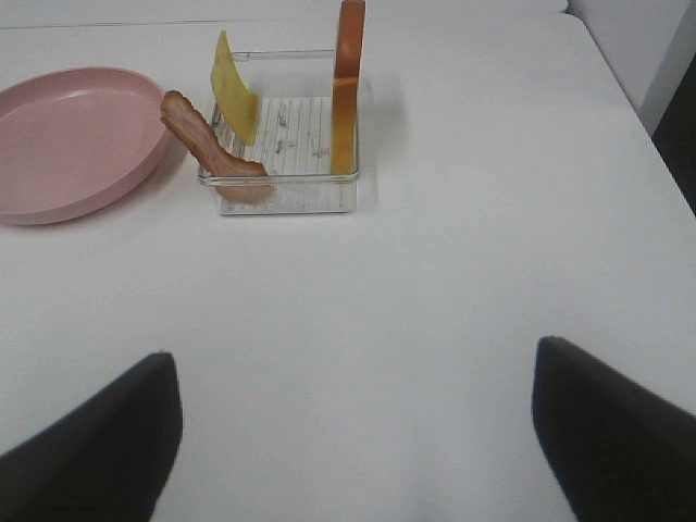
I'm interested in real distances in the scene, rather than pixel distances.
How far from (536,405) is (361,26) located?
353mm

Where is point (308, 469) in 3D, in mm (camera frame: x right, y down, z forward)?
(-24, 140, 336)

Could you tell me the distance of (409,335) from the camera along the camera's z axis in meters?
0.394

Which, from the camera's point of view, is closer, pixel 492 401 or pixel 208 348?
pixel 492 401

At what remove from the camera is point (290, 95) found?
58.8 cm

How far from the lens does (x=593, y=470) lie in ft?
0.317

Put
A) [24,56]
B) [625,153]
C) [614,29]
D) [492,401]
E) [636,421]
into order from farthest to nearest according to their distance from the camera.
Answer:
[24,56] > [614,29] > [625,153] > [492,401] > [636,421]

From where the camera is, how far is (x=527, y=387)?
1.198 ft

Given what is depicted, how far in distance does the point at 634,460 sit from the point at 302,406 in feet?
0.979

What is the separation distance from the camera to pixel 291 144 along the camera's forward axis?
53.7 cm

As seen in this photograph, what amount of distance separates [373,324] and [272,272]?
0.310 ft

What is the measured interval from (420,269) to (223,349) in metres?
0.163

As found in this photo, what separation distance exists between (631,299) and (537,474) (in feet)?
0.517

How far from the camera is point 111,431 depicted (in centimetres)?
8.9

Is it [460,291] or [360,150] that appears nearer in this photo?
[460,291]

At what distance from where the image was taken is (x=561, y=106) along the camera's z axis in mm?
561

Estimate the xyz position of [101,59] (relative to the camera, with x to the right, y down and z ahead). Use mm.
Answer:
(-289, -214, 645)

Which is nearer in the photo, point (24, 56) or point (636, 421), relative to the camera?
point (636, 421)

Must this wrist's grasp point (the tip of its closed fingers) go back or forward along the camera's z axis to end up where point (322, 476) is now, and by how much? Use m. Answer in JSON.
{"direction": "forward", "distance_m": 0.212}

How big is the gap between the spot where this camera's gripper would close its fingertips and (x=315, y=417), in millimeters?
252

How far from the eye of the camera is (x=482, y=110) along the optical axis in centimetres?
56.0

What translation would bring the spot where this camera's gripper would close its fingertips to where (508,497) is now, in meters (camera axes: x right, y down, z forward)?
(0.094, 0.119, 0.201)

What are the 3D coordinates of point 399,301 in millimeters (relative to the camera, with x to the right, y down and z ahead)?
(40, 46, 413)

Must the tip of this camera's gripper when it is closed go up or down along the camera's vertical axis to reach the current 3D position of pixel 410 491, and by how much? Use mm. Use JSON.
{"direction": "down", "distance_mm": 117}

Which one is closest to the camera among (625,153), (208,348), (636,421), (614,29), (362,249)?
(636,421)

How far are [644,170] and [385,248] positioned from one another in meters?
0.251

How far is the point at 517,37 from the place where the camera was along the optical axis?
2.121 ft
